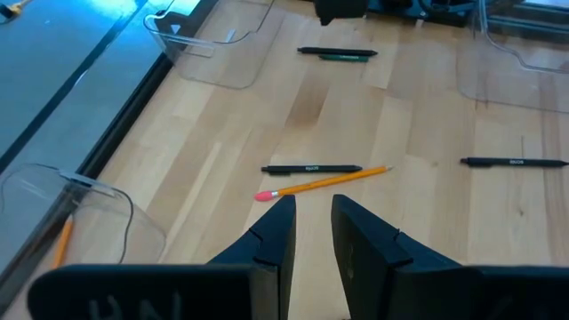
<question>If the orange pencil @ column 265, row 196 drifted to the right in the image, would it gain clearance from the black pen @ column 483, row 163?</question>
<answer>no</answer>
<question>Is pulling the orange pencil @ column 265, row 196 to the right in the photo a way to move it away from the black pen @ column 483, row 163?</question>
<answer>no</answer>
